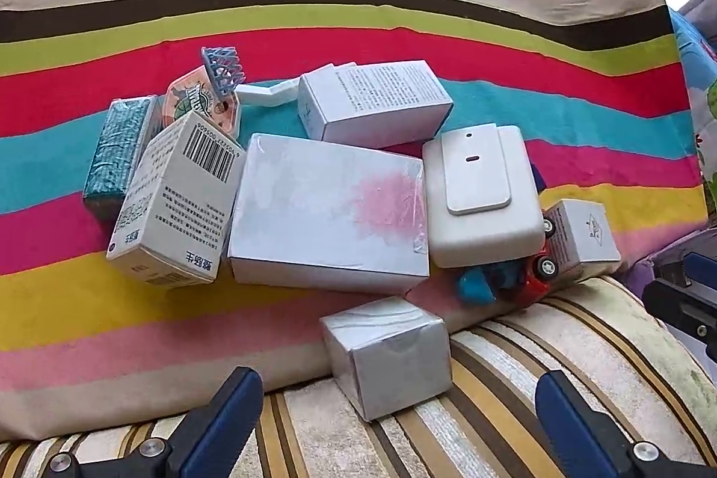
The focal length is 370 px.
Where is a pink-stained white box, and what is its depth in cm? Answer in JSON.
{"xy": [332, 213], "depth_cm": 16.0}
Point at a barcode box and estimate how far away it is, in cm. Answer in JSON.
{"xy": [176, 201], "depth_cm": 12.7}
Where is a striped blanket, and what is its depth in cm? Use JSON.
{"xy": [344, 3], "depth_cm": 27.6}
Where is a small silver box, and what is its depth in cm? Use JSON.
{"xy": [387, 358], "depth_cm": 13.4}
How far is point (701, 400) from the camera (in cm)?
14.3
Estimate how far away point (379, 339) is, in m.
0.132
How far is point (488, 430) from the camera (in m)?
0.133
